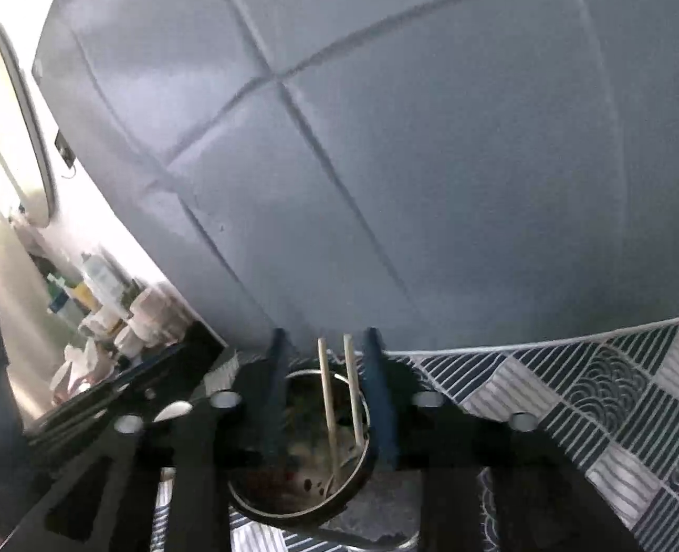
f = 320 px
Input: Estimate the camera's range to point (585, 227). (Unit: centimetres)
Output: 18.3 centimetres.
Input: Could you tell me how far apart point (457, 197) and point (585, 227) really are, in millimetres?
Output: 103 millimetres.
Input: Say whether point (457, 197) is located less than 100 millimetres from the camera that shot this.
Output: No.
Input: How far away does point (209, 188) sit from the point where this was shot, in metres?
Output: 0.295 metres.
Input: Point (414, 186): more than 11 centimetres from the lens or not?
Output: Yes.
